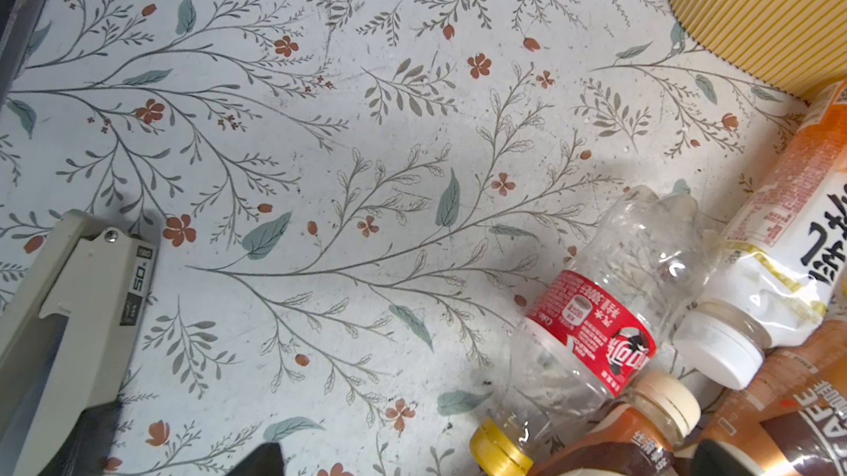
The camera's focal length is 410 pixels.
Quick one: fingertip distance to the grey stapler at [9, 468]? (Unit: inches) ~9.9 in
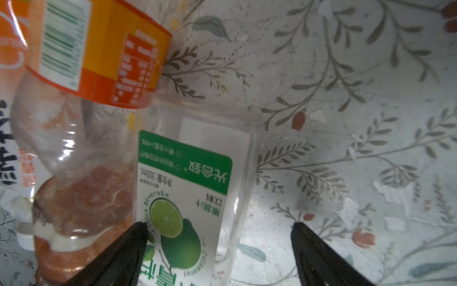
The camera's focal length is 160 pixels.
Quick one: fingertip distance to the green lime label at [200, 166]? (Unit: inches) ~1.7 in
